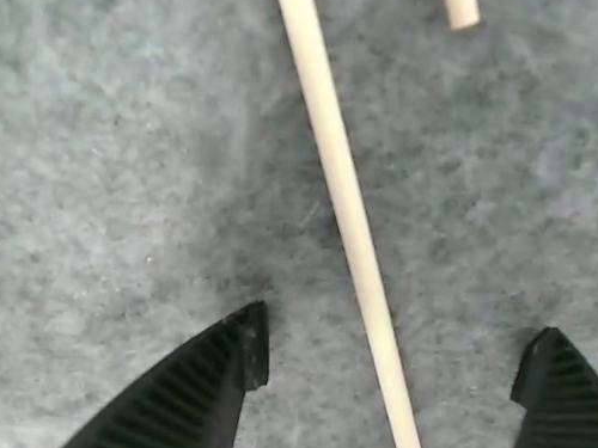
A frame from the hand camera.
The distance from the camera to point column 218, row 229 comes out to 11.2 cm.
The camera is separated from point column 195, row 100 by 10.4 cm.
Relative to the camera, point column 95, row 90 sits at a depth of 10.5 cm.
Relative to the camera, point column 75, row 53 sits at a depth of 10.3 cm.
Point column 75, row 53 and point column 95, row 90 are 0.7 cm apart.
